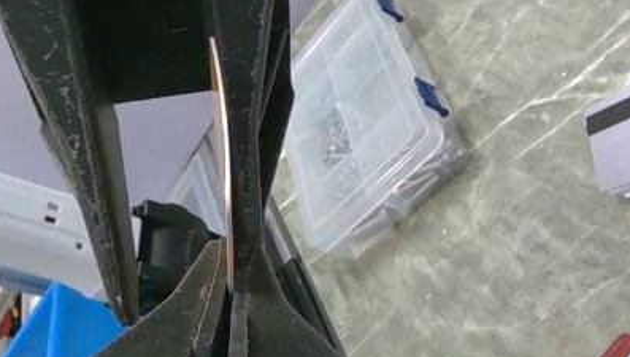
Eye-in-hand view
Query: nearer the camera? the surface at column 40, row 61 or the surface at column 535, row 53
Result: The surface at column 40, row 61 is closest.
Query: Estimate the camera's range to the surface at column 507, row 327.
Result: I'd say 40.9 centimeters.
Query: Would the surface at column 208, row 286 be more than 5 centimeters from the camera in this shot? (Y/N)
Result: Y
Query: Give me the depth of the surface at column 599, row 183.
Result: 38.0 centimeters from the camera.
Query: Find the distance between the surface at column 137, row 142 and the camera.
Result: 81.5 centimeters.
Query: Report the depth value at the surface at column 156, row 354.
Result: 8.4 centimeters.
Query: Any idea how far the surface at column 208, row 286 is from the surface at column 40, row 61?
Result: Around 7.0 centimeters, point to point.
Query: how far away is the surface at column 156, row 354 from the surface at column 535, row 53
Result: approx 42.6 centimeters
